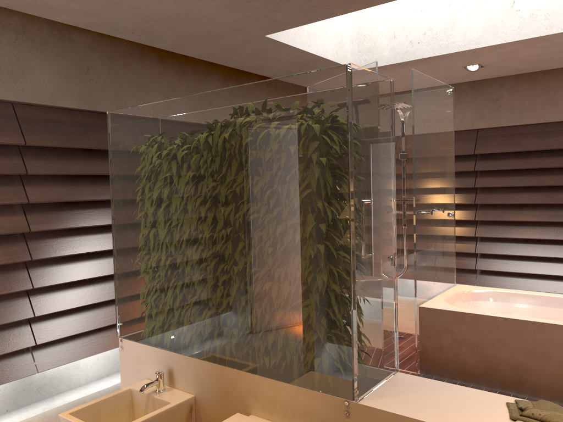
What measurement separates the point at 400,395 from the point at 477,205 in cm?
433

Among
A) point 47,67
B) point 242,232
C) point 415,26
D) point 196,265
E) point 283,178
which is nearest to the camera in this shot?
point 283,178

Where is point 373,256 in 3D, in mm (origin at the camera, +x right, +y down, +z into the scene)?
(345, 170, 1827)

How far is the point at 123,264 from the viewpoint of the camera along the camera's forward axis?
254 cm

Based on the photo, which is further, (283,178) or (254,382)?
(254,382)

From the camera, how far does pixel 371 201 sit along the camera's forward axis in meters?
1.81

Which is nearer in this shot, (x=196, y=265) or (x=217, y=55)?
(x=196, y=265)

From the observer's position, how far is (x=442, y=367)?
345 cm

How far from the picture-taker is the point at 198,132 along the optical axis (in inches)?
84.8

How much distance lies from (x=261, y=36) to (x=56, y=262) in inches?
86.0

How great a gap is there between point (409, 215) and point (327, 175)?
9.45 feet

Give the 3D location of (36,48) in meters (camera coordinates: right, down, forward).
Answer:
(-1.66, -1.10, 3.30)

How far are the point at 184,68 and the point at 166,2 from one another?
1.47m

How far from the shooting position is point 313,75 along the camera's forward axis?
1778mm

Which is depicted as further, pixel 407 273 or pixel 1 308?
pixel 407 273

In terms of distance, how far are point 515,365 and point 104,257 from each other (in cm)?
298

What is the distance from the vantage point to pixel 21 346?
316cm

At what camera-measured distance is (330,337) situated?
1796mm

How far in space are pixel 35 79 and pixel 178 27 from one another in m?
1.02

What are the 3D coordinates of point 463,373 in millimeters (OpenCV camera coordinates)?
(1256, 1120, 3360)

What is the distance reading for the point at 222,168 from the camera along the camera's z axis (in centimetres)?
208

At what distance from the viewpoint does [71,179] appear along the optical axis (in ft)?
11.5

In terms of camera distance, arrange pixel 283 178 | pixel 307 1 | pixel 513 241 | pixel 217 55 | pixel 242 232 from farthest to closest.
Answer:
pixel 513 241
pixel 217 55
pixel 307 1
pixel 242 232
pixel 283 178
